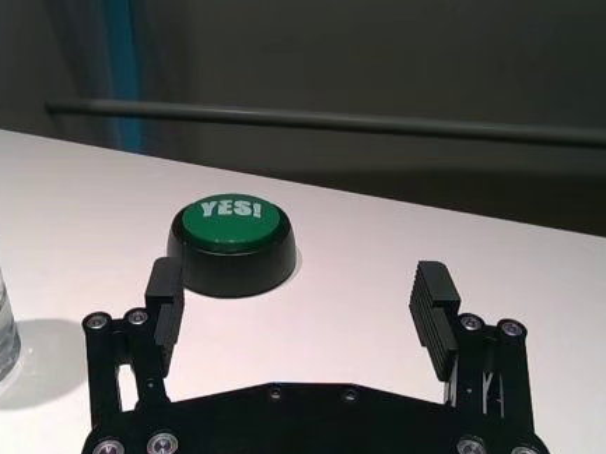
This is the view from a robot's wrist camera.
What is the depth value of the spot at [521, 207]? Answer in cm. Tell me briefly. Around 73.5 cm.
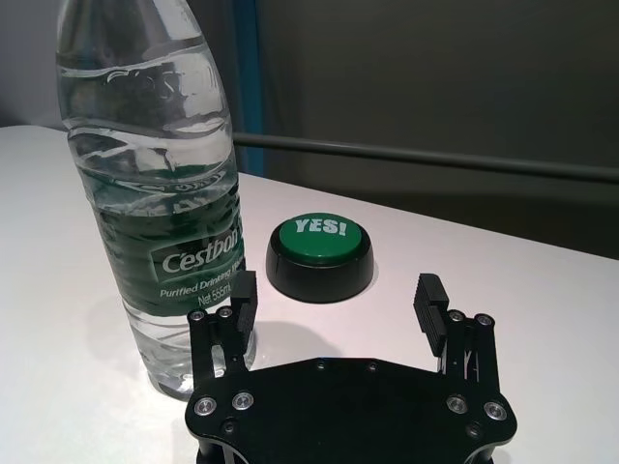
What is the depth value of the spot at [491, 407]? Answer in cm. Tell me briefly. Around 10.1 cm.
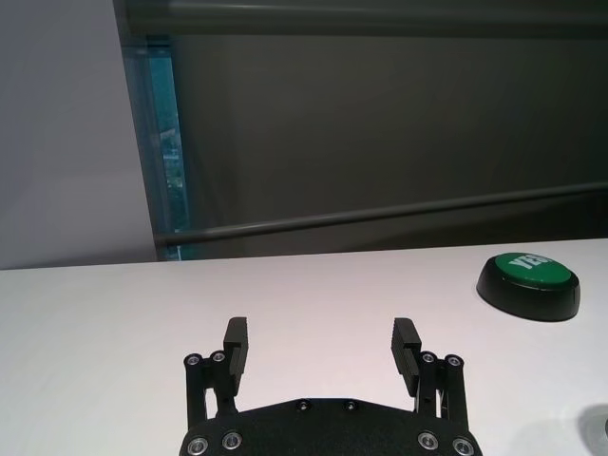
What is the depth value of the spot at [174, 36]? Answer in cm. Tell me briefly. Around 49.9 cm.
